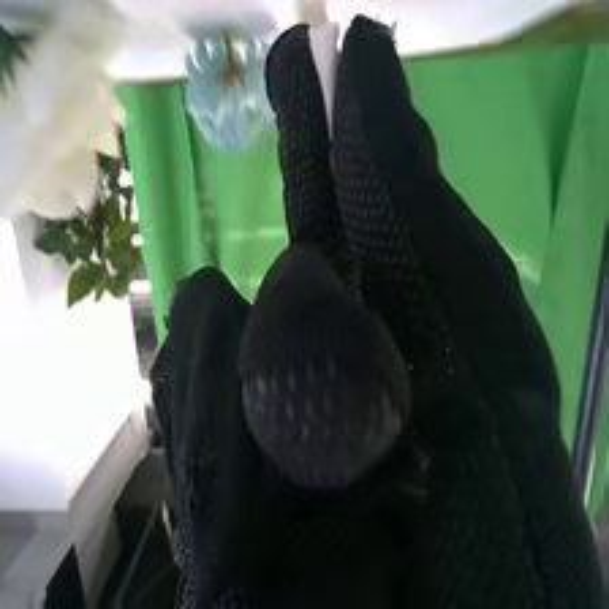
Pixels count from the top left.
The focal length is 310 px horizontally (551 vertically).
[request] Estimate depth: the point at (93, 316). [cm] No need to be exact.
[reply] 271
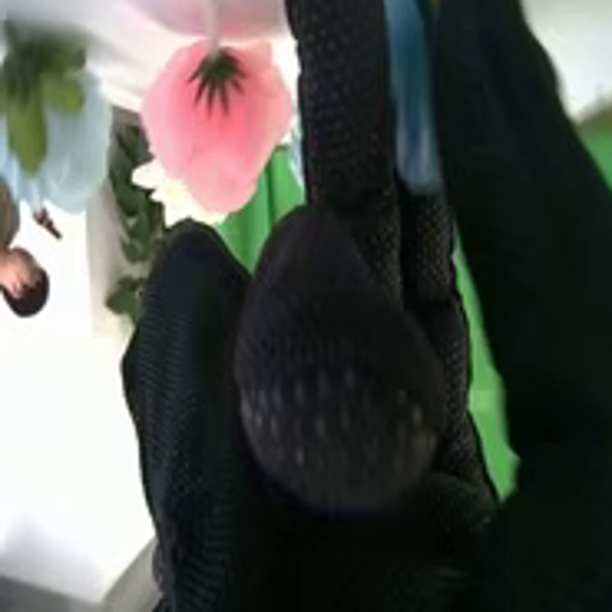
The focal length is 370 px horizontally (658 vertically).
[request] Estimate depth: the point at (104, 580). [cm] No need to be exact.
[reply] 284
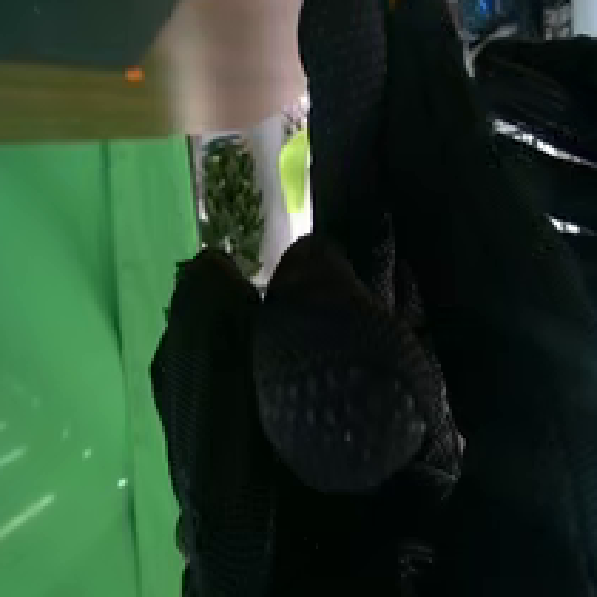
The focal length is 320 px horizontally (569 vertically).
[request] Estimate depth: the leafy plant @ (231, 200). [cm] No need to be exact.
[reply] 298
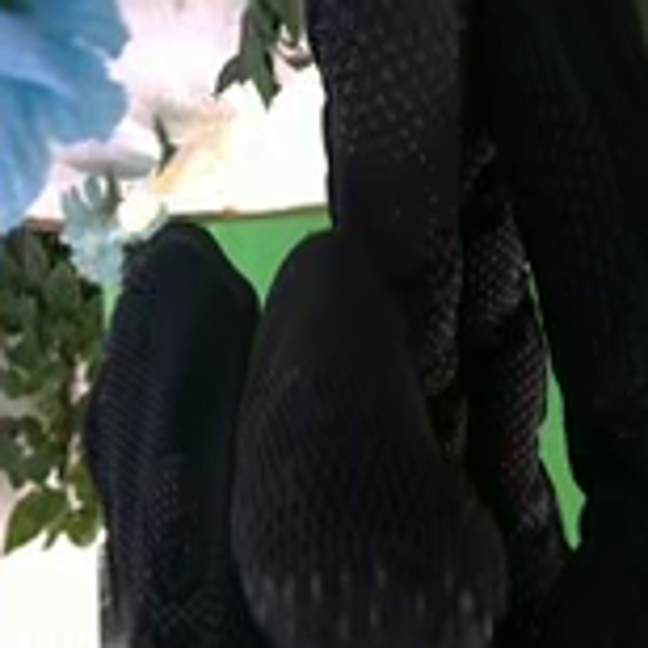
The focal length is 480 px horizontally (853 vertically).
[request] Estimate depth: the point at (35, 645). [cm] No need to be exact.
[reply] 285
